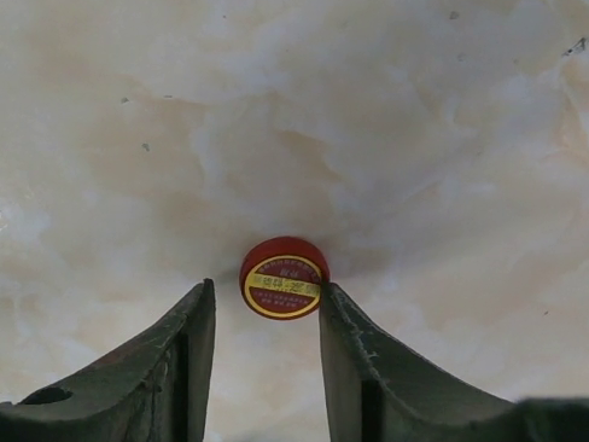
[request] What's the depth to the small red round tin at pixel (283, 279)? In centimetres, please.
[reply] 15.0 centimeters.
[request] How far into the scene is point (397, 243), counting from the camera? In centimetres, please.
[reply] Somewhere near 15.3 centimeters.
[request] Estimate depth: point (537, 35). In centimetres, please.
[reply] 12.3 centimeters from the camera.
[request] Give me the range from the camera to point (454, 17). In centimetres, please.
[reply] Estimated at 11.9 centimeters.
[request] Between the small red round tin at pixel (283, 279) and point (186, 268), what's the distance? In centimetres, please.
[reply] Looks like 2.9 centimeters.
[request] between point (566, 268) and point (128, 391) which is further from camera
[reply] point (566, 268)
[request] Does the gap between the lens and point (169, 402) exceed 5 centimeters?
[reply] Yes.
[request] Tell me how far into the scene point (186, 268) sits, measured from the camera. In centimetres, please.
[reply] Around 15.3 centimeters.
